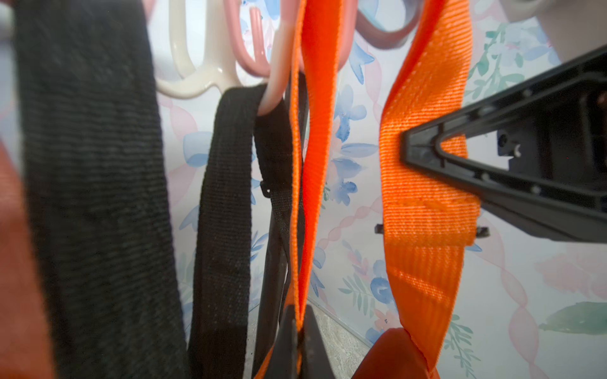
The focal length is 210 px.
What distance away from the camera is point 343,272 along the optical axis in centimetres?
58.2

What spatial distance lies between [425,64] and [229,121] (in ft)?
0.272

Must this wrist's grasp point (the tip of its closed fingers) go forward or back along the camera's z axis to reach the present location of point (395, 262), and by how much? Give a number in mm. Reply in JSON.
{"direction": "forward", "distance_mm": 21}

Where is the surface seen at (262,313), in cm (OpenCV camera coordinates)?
(-3.0, 9.4, 17.7)

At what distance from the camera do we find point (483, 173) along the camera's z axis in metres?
0.085

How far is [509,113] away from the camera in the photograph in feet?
0.282

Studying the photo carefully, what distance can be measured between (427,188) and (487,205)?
0.96 inches

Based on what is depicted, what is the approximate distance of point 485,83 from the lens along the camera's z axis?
339 millimetres

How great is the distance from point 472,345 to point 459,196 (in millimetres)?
508

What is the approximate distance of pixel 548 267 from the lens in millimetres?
331

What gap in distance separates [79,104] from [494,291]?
551mm

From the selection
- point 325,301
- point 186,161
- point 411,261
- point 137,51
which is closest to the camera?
point 137,51

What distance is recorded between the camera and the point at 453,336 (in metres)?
0.435

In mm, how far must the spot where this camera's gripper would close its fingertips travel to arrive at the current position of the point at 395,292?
69

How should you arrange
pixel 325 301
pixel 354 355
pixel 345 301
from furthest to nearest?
1. pixel 325 301
2. pixel 345 301
3. pixel 354 355

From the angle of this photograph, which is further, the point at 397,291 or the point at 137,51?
the point at 397,291

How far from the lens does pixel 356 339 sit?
51.4 cm

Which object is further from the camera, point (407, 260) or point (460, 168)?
point (407, 260)

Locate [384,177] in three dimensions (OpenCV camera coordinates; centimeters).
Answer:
(4.0, -0.7, 10.0)

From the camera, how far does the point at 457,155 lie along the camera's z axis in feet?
0.308

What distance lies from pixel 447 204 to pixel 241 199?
89mm

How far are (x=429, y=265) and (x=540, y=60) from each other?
0.393 m

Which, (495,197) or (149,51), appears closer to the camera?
(149,51)

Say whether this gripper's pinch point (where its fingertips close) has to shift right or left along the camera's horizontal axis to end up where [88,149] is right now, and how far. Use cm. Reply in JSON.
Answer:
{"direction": "left", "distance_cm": 4.7}

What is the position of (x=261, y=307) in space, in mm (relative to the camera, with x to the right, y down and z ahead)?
(-32, 89, 176)

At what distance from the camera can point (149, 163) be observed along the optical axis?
0.184ft

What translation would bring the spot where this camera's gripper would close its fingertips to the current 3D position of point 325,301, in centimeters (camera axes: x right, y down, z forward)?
(7.9, 25.8, 54.6)
